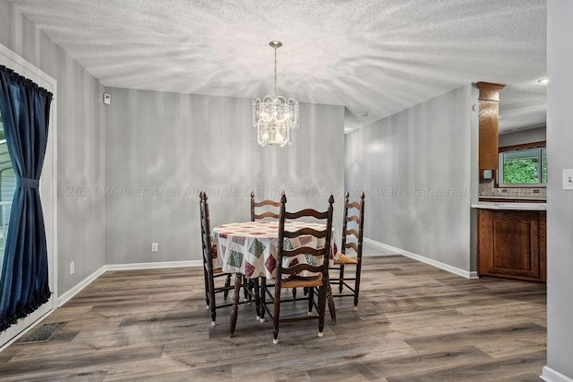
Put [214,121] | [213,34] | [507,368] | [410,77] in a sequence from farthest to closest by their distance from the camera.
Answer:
[214,121] > [410,77] > [213,34] > [507,368]

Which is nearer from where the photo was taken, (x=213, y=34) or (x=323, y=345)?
(x=323, y=345)

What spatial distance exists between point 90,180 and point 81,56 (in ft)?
4.54

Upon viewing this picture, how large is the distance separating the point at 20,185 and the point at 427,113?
4.93 meters

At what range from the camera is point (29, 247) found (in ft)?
7.94

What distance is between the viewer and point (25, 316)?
7.87ft

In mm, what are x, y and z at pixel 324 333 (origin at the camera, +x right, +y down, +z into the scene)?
(292, 1101, 2478)

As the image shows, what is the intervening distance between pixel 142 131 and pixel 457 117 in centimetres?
429

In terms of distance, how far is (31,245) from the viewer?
8.01ft

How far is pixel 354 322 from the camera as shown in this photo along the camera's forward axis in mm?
2680

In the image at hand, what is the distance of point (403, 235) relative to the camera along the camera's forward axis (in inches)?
217

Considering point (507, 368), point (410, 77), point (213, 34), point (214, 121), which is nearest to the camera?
point (507, 368)

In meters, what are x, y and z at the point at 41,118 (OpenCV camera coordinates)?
(-1.97, -0.58, 2.60)

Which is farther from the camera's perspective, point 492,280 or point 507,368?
point 492,280

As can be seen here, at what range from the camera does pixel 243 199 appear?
4807mm

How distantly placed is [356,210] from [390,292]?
375cm

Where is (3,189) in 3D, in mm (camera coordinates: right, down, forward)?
(-1983, -9, 2272)

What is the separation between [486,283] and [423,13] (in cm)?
313

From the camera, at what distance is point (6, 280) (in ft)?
7.28

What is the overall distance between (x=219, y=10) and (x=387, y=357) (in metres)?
2.76

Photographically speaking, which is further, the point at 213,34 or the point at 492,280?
the point at 492,280

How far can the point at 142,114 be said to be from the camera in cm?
447

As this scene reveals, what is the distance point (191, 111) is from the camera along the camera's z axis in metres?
4.62
